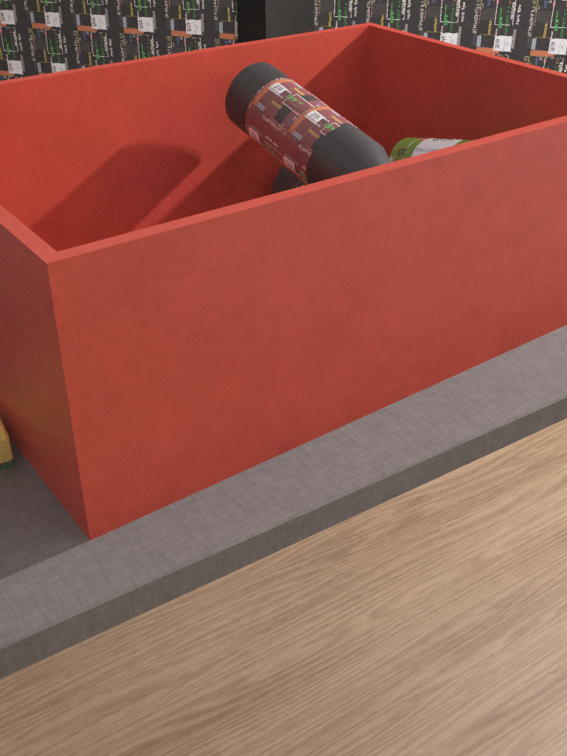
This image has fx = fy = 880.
Compute the norm of the vector from the surface at (131, 630) to the bottle at pixel (298, 126).
Somewhere around 1043 mm.
Measure the surface at (370, 311) to the surface at (435, 306), straight line.
78 mm or so.
What's the z-distance of the surface at (131, 630) from the camera?
Approximately 1590 mm.
Is it more than 700 mm from the camera to the bottle at pixel (298, 126)? Reply YES or NO.
YES
Of the two, the surface at (370, 311) and the surface at (213, 292), which one is farther back?
The surface at (370, 311) is further.
Can you tell me which is farther away, the surface at (114, 166) or the surface at (108, 242)?
It's the surface at (114, 166).
What's farther from the viewpoint: the surface at (435, 306) or the surface at (151, 215)?
The surface at (151, 215) is the more distant one.
